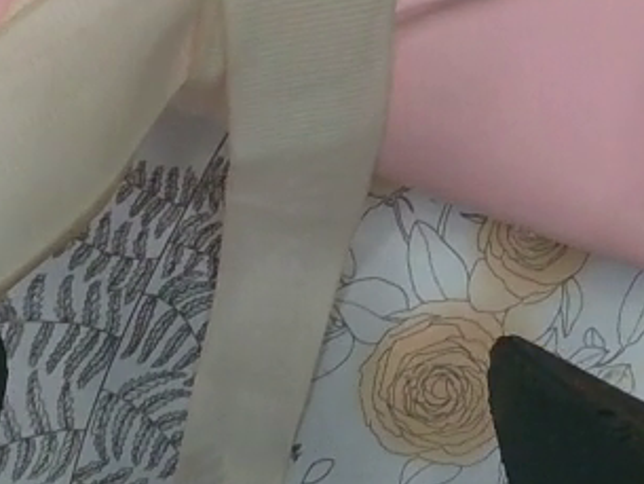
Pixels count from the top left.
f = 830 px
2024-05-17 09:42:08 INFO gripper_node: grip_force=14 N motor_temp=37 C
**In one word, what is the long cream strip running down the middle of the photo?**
Ribbon

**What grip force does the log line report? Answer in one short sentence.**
The log reports a grip force of 14 N.

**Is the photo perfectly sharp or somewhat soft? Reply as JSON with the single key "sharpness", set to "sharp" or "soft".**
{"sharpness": "soft"}

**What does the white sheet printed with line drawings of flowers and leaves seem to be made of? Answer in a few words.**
Printed paper

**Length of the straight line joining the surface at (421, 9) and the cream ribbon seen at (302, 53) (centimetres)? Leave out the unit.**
1.9

